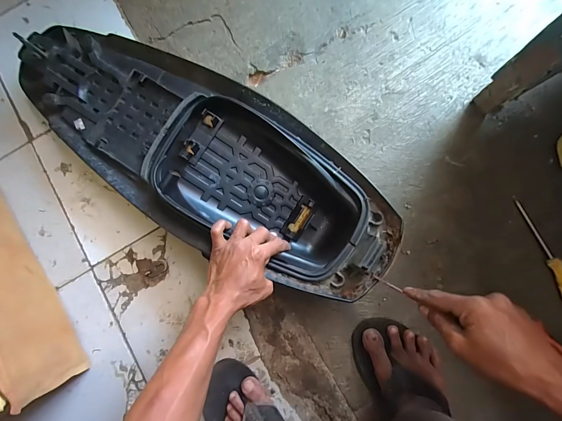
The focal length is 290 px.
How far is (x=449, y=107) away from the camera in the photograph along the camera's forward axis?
56.6 centimetres

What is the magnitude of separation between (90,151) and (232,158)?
25.8 cm

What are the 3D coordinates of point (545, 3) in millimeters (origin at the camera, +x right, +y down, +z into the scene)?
(474, -371, 577)

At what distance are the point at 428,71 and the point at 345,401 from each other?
0.613 m

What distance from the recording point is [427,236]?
540 mm

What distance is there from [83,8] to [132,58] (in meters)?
0.229

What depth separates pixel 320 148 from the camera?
473 millimetres

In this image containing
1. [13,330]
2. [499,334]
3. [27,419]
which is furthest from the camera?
[27,419]

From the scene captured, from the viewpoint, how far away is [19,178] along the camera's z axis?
565mm

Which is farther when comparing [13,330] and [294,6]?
[294,6]

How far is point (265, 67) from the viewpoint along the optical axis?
596 millimetres

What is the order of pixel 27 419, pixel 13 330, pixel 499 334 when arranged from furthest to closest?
pixel 27 419 → pixel 13 330 → pixel 499 334

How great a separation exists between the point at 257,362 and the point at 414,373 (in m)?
0.255

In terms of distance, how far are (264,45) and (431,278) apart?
542 mm

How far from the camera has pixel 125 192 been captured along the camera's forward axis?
48.3 cm

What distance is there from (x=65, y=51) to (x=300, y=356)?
27.10 inches

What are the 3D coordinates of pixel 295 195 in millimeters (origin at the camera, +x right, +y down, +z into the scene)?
(22, -24, 508)

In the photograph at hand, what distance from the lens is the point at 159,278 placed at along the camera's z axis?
53.1 cm

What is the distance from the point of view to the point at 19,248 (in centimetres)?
49.3

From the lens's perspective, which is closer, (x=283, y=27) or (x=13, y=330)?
(x=13, y=330)

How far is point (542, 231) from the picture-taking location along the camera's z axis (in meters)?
0.523

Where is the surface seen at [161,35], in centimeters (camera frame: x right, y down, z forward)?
(-25.0, -36.2, 61.1)

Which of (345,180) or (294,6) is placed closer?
(345,180)
